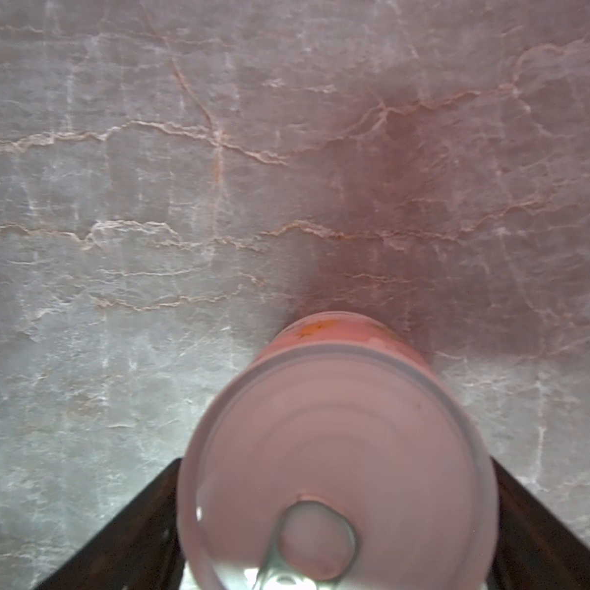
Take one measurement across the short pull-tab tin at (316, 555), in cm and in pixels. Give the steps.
True size ≈ 1.9 cm
Edges: (270, 540), (349, 567)
Size in pixels = √((349 − 270)² + (567 − 540)²) = 83 px
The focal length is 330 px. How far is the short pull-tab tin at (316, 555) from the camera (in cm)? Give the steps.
Depth = focal length × true size / size in pixels = 330 × 1.9 / 83 = 7.6 cm
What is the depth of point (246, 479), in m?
0.07
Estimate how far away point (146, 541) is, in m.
0.07
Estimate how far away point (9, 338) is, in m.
0.14
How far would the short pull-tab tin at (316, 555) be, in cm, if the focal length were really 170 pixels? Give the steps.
Depth = focal length × true size / size in pixels = 170 × 1.9 / 83 = 3.9 cm
